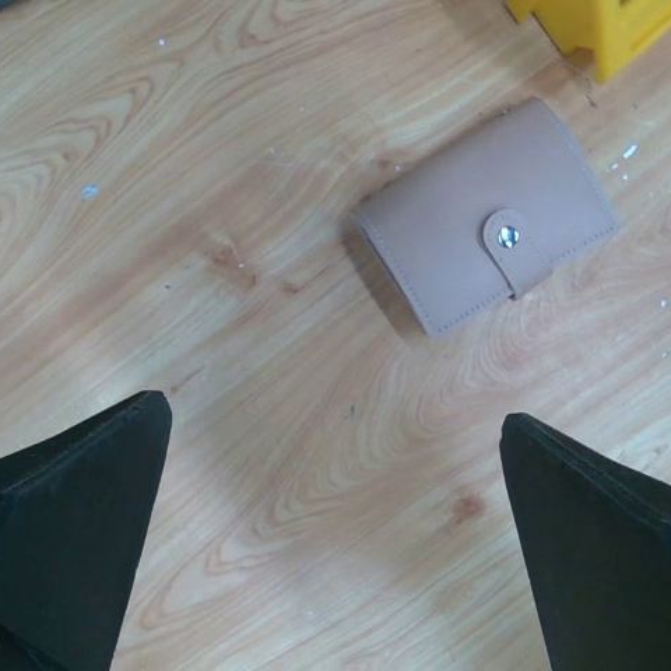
From where the picture was taken, the yellow bin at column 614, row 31 is about 25.6cm away.
Relative to my fingers, the small metal stud is on my right.
With the gripper as reference, the yellow bin sits to the right.
The along-axis distance from the fingertips to the small metal stud works out to 13.3cm.
